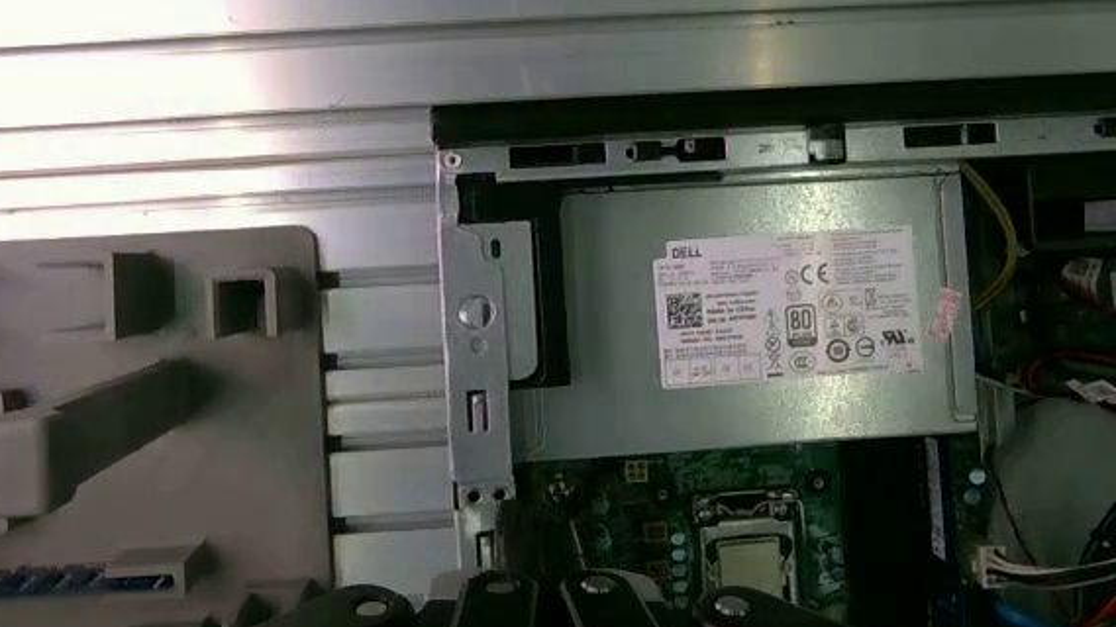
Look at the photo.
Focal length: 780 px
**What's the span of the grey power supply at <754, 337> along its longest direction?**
around 11.0 centimetres

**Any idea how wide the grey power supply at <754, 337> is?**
around 7.7 centimetres

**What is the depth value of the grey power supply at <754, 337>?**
around 22.5 centimetres

